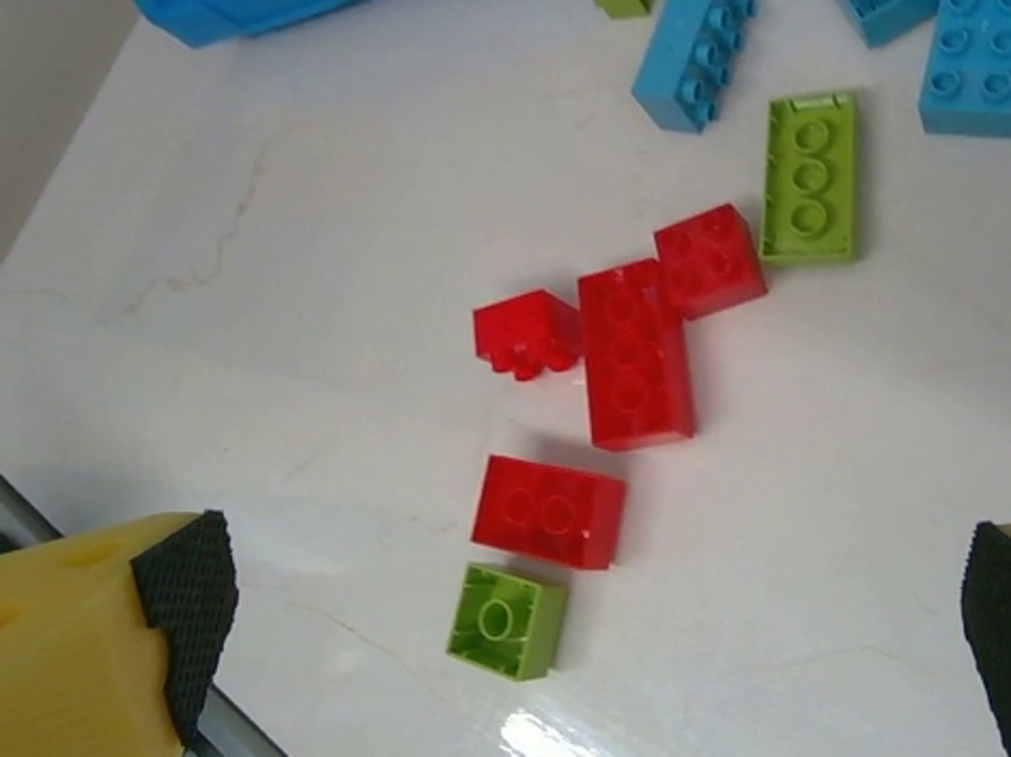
If y coordinates were measured upward from the bottom edge of the photo, which of the long yellow-green brick at (809,173) or the small yellow-green brick at (508,622) would have the smaller y?
the small yellow-green brick
Which image half, left or right, should the arm drop a lid in so it is on the other side from the long yellow-green brick at (809,173)?
left
Name the side of the small yellow-green brick at (508,622) where the long yellow-green brick at (809,173) isn't, left or right.
left
